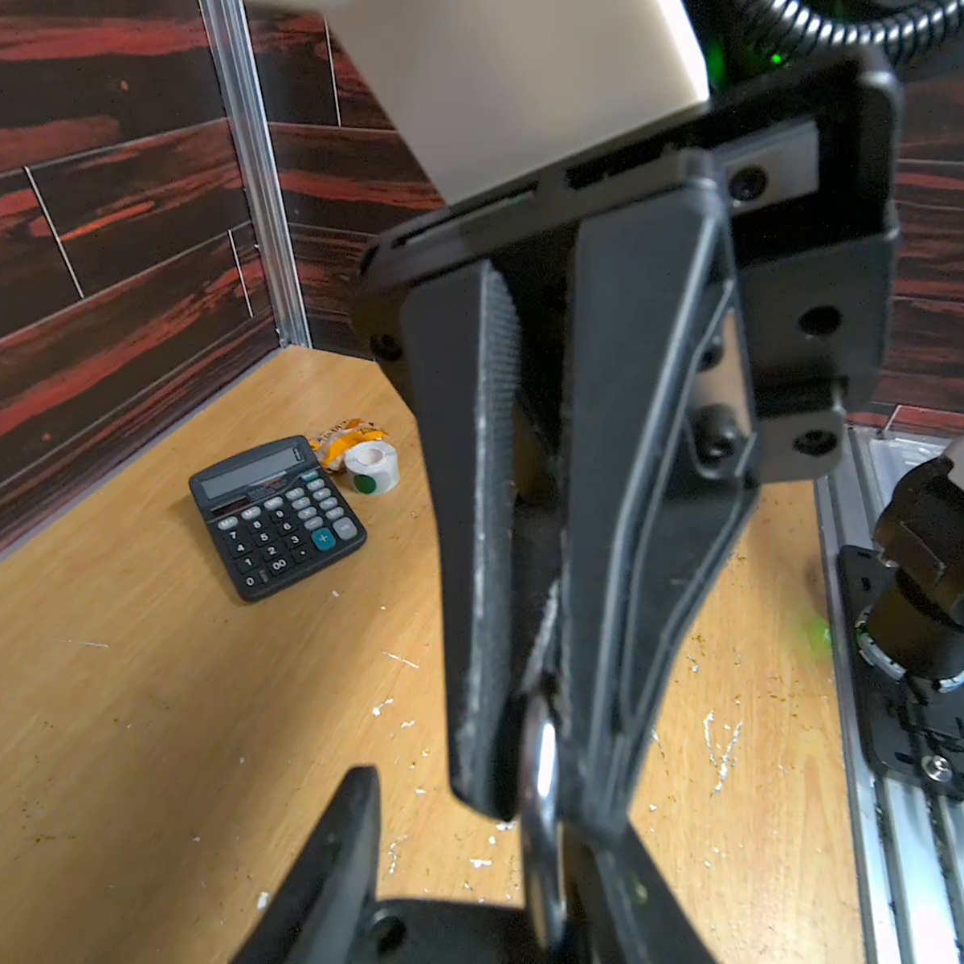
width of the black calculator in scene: 5 in.
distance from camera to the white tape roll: 22 in.
